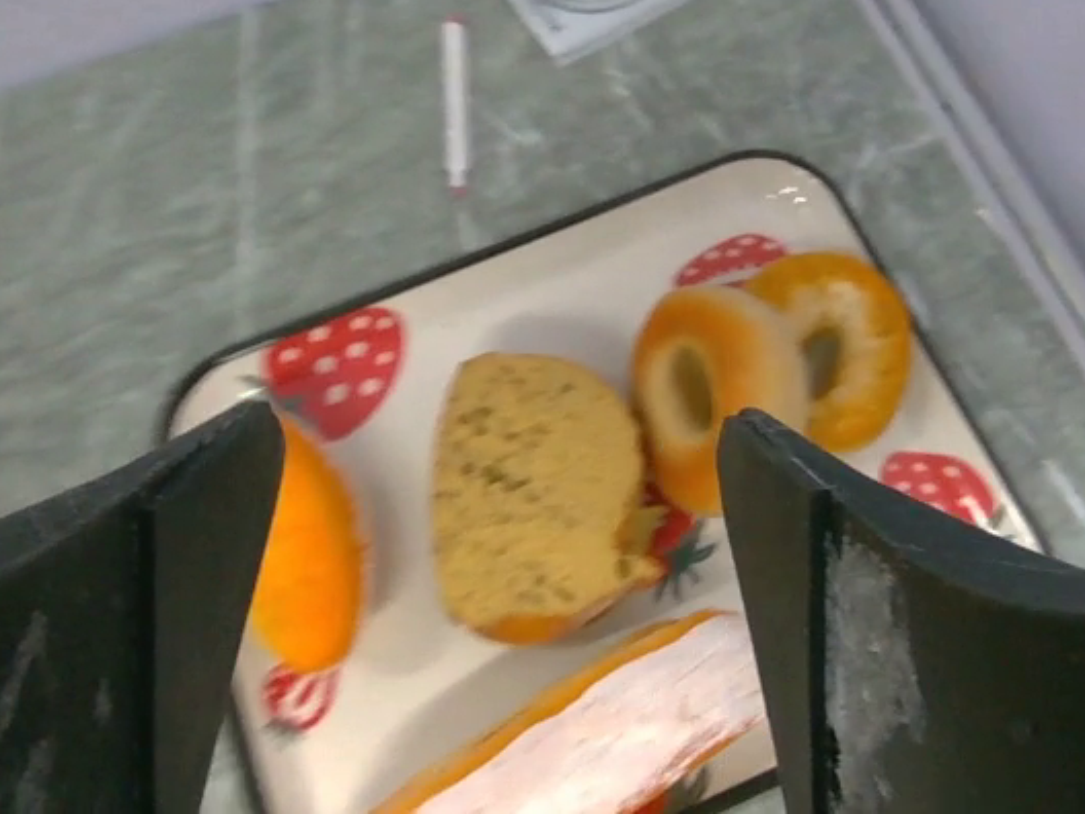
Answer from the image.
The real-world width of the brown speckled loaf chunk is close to 9 cm.
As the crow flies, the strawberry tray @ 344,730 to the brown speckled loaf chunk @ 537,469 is 14 cm.
